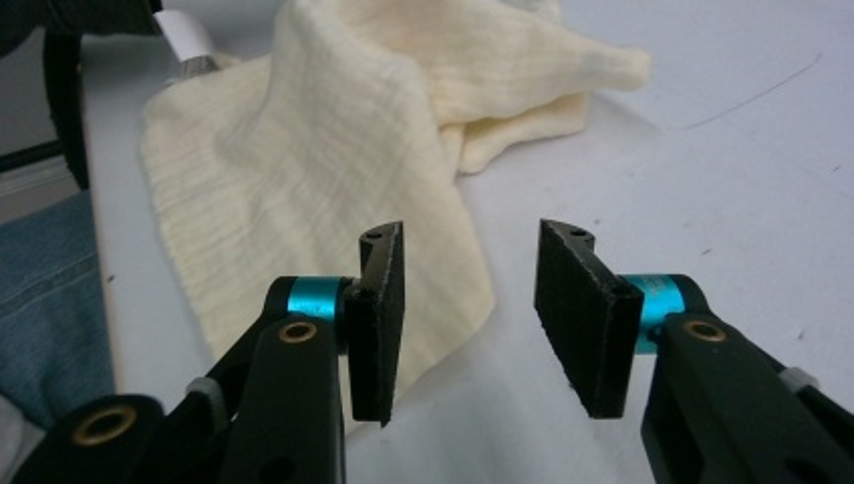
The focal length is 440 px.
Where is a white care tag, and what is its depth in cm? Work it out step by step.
Position in the image: (186, 35)
Edge pixels: (169, 41), (200, 26)
Size in the image = √((200 - 169)² + (41 - 26)²) = 34 px
Real size ≈ 1.8 cm
Depth = focal length × real size / size in the image = 440 × 1.8 / 34 = 23.3 cm
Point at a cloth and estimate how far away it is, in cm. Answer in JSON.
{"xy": [55, 345], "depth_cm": 28.8}
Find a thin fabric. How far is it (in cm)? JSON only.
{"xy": [309, 146], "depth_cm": 21.8}
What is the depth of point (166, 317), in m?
0.179
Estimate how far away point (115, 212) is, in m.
0.217
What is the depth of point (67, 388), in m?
0.283
